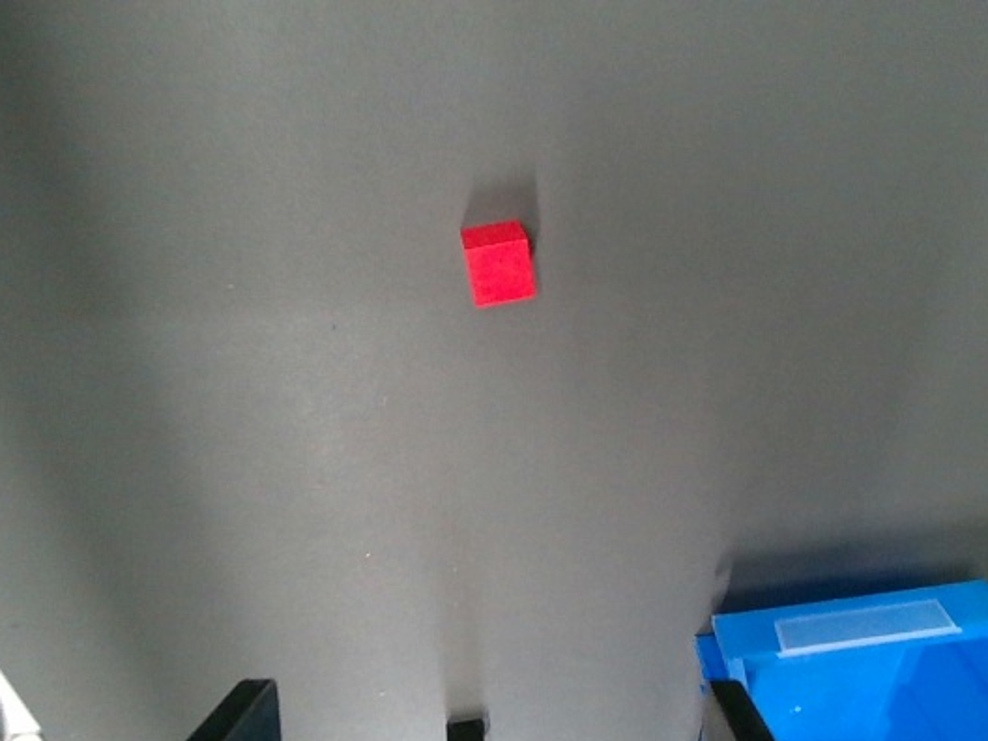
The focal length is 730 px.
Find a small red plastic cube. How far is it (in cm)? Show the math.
Pixel: (496, 247)
Endpoints: (492, 223), (506, 302)
Apparent size = √((506 - 492)² + (302 - 223)²) = 80 px
True size ≈ 4.6 cm
Distance from the camera = focal length × true size / apparent size = 730 × 4.6 / 80 = 42.0 cm
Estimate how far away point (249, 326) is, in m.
0.44
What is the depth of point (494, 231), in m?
0.41
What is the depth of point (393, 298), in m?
0.44
